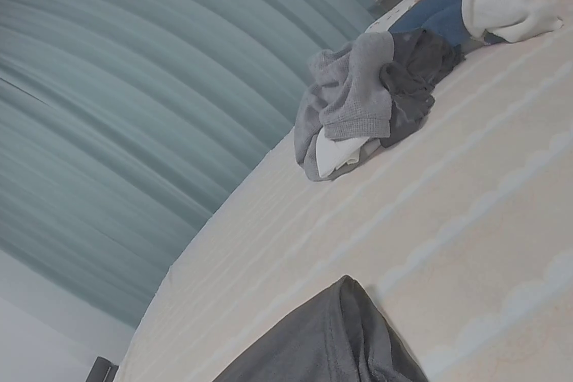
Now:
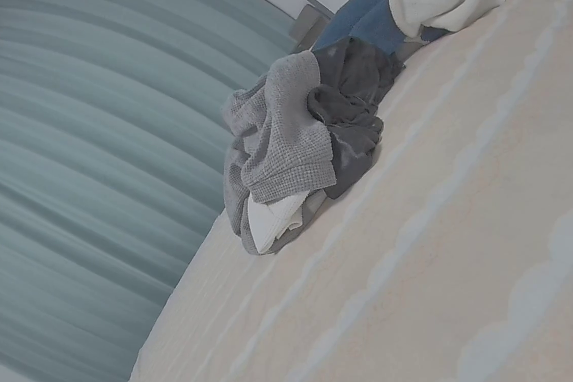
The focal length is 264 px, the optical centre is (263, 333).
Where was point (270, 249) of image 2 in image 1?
[329, 176]
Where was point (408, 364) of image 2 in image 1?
[412, 234]
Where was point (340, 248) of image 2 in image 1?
[384, 179]
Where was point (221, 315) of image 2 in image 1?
[277, 224]
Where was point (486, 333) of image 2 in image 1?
[454, 220]
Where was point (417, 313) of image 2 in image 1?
[422, 212]
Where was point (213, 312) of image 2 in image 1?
[268, 223]
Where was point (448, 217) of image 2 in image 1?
[452, 166]
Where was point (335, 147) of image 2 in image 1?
[394, 111]
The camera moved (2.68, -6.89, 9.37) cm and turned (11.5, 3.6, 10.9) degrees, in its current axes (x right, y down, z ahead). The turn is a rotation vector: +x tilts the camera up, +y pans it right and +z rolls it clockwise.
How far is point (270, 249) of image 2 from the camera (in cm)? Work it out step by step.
Match in image 1: (329, 176)
Lens distortion: too large to triangulate
Depth by eye ~ 29.1 cm
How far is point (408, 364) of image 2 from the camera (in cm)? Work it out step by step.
Match in image 1: (412, 234)
Lens distortion: too large to triangulate
Depth by eye ~ 10.3 cm
